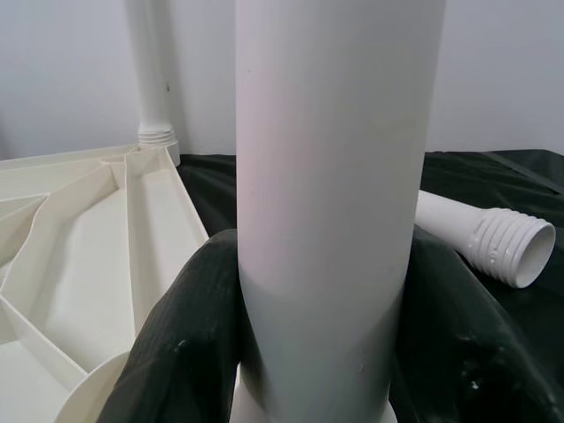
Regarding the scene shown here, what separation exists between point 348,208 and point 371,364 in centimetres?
3.2

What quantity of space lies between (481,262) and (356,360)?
0.937ft

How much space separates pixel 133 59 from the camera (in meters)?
0.49

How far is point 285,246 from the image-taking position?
0.06 m

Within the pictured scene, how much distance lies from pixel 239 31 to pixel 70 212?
389 millimetres

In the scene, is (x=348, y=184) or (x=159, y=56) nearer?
(x=348, y=184)

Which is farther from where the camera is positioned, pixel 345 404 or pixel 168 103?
pixel 168 103

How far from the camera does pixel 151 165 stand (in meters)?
0.50

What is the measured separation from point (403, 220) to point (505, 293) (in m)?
0.29

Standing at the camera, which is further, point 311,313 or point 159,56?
point 159,56

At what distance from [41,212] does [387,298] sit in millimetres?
345

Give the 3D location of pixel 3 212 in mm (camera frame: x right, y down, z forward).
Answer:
(-235, 1, 301)

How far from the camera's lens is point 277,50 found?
55 millimetres

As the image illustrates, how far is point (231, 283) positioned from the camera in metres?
0.07

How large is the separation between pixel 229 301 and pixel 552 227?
0.980ft

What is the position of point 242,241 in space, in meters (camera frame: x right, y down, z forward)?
(-0.007, 0.006, 0.067)

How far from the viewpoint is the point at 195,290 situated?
63 mm

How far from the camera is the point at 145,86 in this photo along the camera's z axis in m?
0.51

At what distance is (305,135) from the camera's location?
0.185 ft

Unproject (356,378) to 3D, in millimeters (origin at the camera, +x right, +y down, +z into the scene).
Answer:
(14, 32, 68)

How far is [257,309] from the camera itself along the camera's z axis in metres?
0.07
